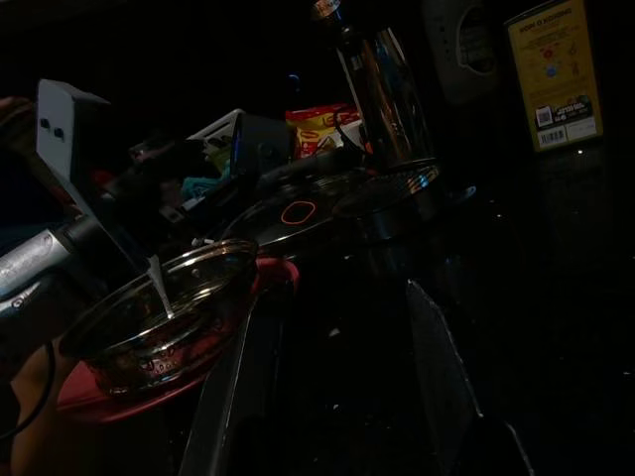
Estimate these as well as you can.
The camera depth at the surface at (x=328, y=140) is 0.756 meters.
From the look of it, the surface at (x=329, y=135) is 0.726 meters from the camera.
Between the surface at (x=328, y=140) and the surface at (x=484, y=53), the distance is 0.378 meters.
The distance between the lens and the surface at (x=484, y=53) is 0.408 meters.
In camera coordinates, the surface at (x=216, y=292) has a depth of 0.279 meters.
The distance between the lens and the surface at (x=160, y=436) is 0.242 meters.
The depth of the surface at (x=123, y=442) is 0.251 meters.
